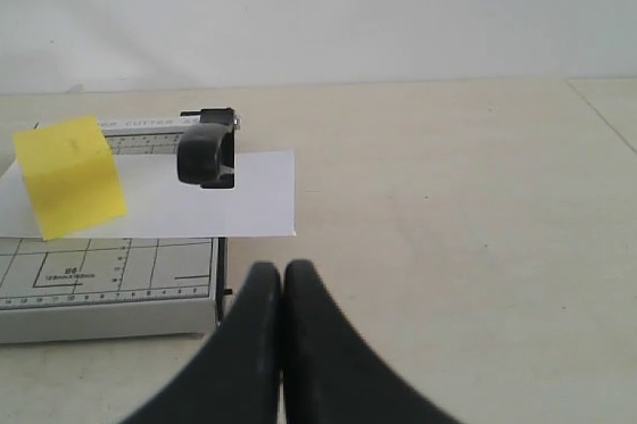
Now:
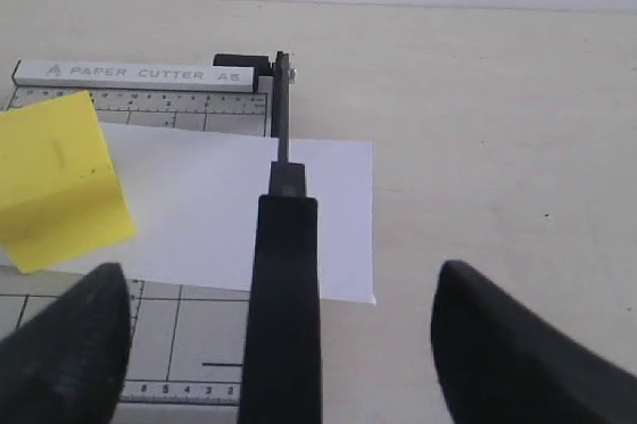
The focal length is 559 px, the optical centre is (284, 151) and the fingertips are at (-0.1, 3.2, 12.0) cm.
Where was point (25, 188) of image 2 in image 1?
[53, 162]
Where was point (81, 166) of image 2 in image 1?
[89, 150]
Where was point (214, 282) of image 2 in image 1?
[181, 234]
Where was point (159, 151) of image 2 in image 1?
[142, 167]
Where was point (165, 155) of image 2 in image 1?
[146, 169]
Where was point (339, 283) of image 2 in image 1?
[268, 227]
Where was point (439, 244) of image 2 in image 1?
[347, 215]
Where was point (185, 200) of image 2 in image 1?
[161, 192]
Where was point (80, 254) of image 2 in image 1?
[86, 226]
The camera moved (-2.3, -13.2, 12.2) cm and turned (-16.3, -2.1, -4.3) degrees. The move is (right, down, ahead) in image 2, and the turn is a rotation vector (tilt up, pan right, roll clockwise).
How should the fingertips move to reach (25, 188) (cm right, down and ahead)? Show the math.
In image 1: (53, 162)
Lens distortion: small
With the camera's turn undone = (53, 162) rotated by (16.3, 2.1, 4.3) degrees = (74, -17)
Shift in y = -17 − 188 = -205 px
Pixels from centre = -17 − 151 = -168 px
Depth = (focal length × move down − pixels from centre × move ahead) / shift = (559 × (-13.2) − (-168) × 12.2) / (-205) = (-7378.8 − (-2049.6)) / (-205) = -5329.2 / (-205) = 26.0 cm
Right of the camera = (x − centre x) × depth / focal length = (25 − 284) × 26.0 / 559 = -12.0 cm
Down from the camera = (y − centre y) × depth / focal length = (188 − 151) × 26.0 / 559 = 1.7 cm
From the fingertips = (right, down, depth) − fingertips = (-12.0, 1.7, 26.0) − (-0.1, 3.2, 12.0) = (-11.9, -1.5, 14.0) cm
Is that point where the fingertips would close? no
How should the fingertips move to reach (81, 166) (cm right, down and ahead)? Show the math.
In image 1: (89, 150)
Lens distortion: small
With the camera's turn undone = (89, 150) rotated by (16.3, 2.1, 4.3) degrees = (110, -27)
Shift in y = -27 − 166 = -193 px
Pixels from centre = -27 − 151 = -178 px
Depth = (focal length × move down − pixels from centre × move ahead) / shift = (559 × (-13.2) − (-178) × 12.2) / (-193) = (-7378.8 − (-2171.6)) / (-193) = -5207.2 / (-193) = 27.0 cm
Right of the camera = (x − centre x) × depth / focal length = (81 − 284) × 27.0 / 559 = -9.8 cm
Down from the camera = (y − centre y) × depth / focal length = (166 − 151) × 27.0 / 559 = 0.7 cm
From the fingertips = (right, down, depth) − fingertips = (-9.8, 0.7, 27.0) − (-0.1, 3.2, 12.0) = (-9.7, -2.5, 15.0) cm
Is that point where the fingertips would close? no
